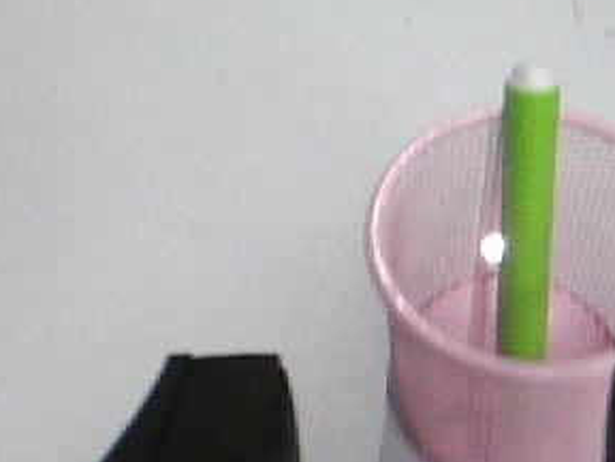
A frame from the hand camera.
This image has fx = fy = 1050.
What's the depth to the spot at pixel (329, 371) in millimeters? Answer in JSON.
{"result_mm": 368}
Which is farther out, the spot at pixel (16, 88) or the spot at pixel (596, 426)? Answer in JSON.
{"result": "spot at pixel (16, 88)"}
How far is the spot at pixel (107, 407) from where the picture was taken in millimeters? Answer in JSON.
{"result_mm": 369}
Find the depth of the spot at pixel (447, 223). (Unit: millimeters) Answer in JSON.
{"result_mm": 323}
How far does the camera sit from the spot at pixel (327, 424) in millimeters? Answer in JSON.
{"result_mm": 358}
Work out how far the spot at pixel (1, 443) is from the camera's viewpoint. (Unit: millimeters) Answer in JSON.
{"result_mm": 366}
